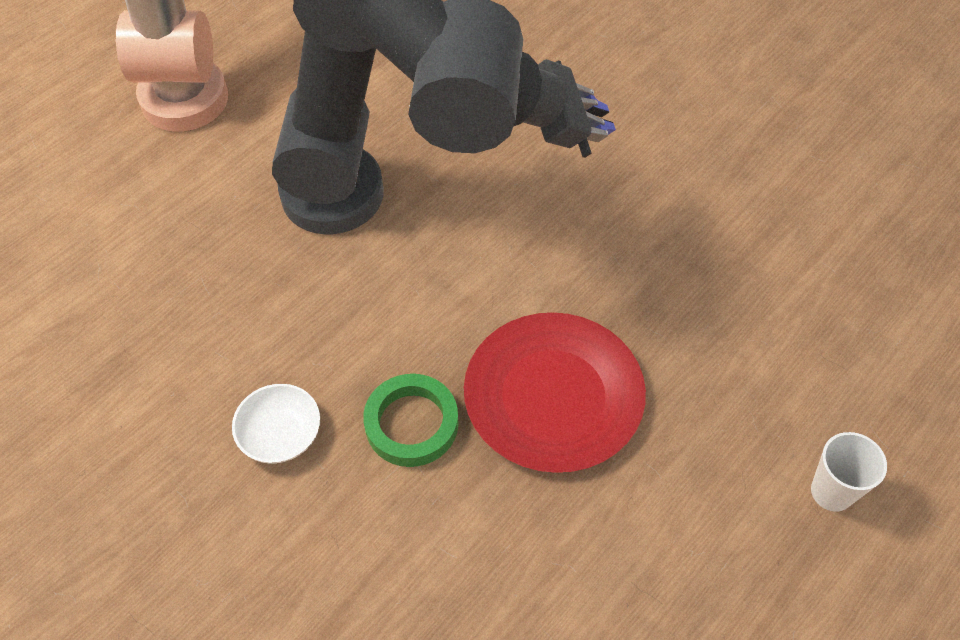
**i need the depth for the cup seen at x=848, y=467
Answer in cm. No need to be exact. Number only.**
112

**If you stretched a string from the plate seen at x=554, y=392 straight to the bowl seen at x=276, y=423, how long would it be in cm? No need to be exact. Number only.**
33

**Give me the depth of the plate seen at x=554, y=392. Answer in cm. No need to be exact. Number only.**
120

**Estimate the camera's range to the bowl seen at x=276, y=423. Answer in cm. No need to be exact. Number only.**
118

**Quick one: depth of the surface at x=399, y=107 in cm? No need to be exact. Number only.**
146

